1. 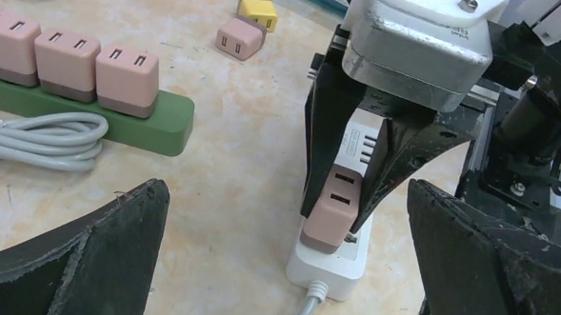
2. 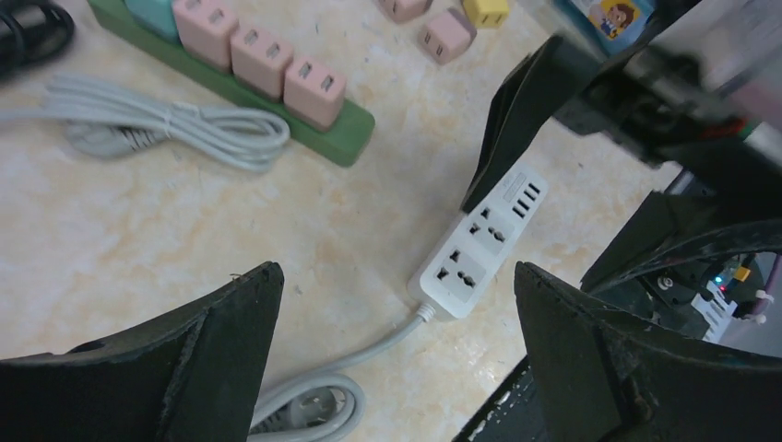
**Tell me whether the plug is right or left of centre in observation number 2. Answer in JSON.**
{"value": "left"}

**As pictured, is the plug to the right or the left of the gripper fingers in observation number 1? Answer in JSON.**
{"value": "left"}

